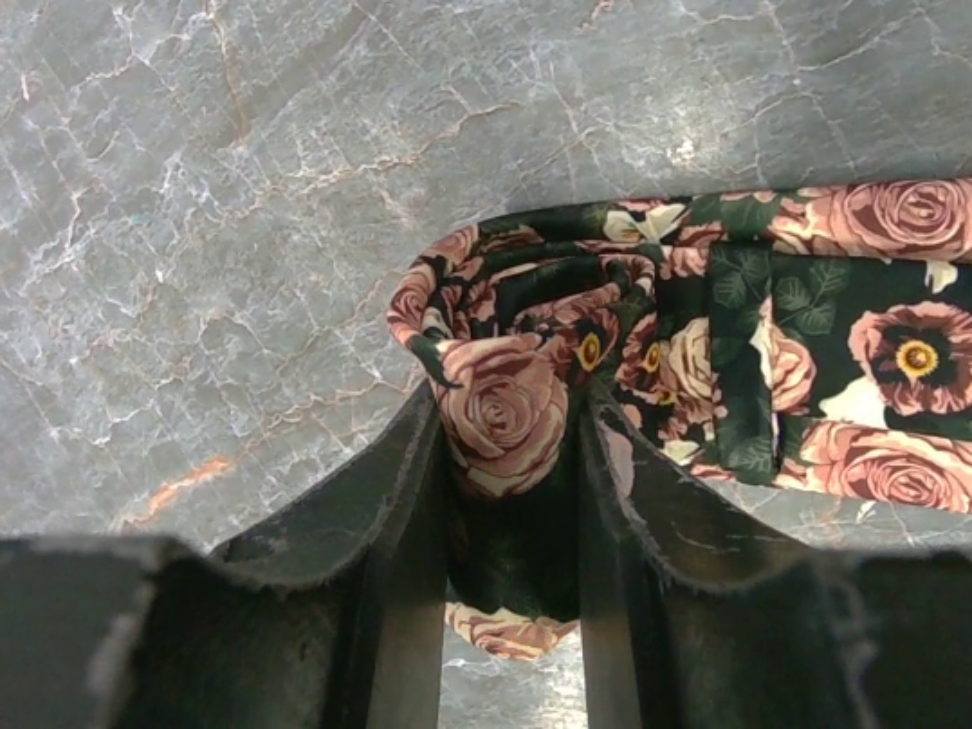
Question: How far sideways must you move the gripper to be aligned with the cloth at pixel (963, 345)?
A) 8 centimetres to the right
B) 8 centimetres to the left
Answer: A) 8 centimetres to the right

